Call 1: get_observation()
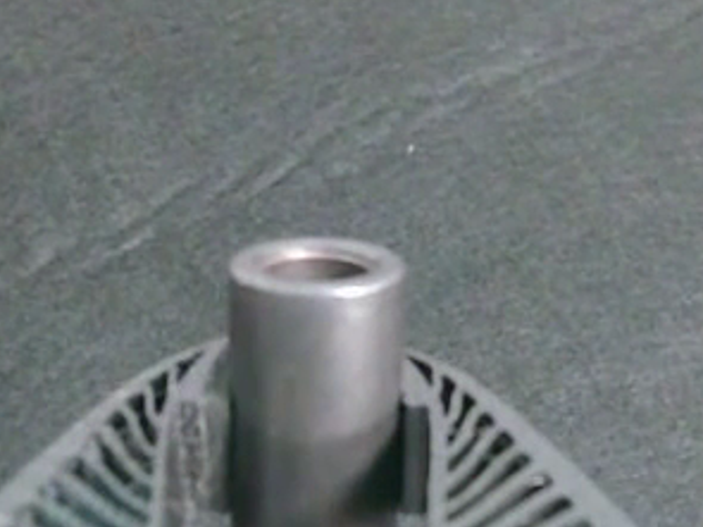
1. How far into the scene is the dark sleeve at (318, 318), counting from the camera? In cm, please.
11.5 centimetres
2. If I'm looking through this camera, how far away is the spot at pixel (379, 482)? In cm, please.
12.4 centimetres
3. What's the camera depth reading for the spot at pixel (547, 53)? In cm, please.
29.6 centimetres
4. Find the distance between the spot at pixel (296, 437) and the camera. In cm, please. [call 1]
11.9 centimetres
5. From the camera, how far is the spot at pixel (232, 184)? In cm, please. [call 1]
26.6 centimetres
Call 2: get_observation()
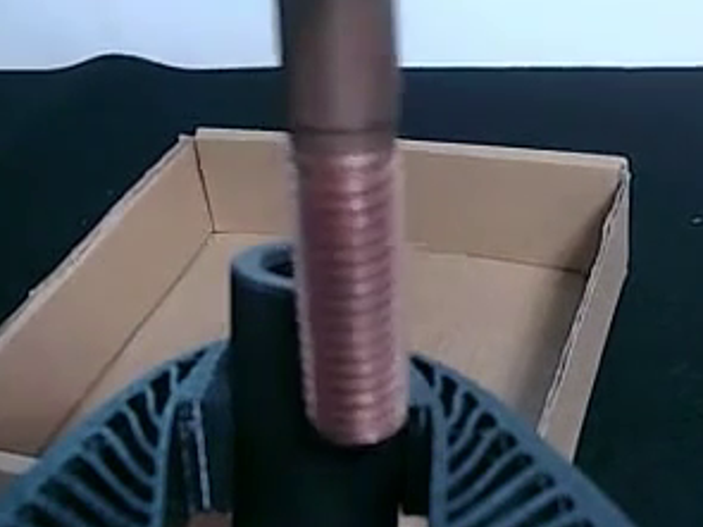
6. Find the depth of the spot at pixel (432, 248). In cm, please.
37.4 centimetres
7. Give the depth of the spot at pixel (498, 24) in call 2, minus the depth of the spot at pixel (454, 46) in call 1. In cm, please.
18.5 centimetres
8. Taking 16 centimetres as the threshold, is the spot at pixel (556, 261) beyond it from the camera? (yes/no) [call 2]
yes
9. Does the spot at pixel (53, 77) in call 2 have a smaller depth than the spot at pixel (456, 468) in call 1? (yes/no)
no
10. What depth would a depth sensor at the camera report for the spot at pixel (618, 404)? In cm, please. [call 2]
30.3 centimetres
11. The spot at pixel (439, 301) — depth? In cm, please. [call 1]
25.2 centimetres
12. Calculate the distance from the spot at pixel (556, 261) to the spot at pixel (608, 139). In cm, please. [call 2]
8.6 centimetres
